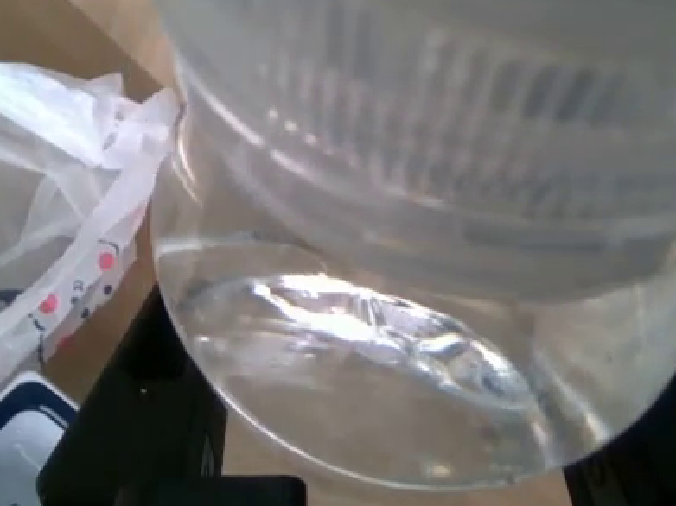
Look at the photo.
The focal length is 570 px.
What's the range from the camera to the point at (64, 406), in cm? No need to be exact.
33 centimeters
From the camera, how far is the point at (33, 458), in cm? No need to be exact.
31 centimeters
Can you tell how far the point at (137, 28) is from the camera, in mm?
373 millimeters
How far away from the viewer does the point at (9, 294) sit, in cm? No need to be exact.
36 centimeters
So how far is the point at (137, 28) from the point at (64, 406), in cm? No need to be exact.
25 centimeters
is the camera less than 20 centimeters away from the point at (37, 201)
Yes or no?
No
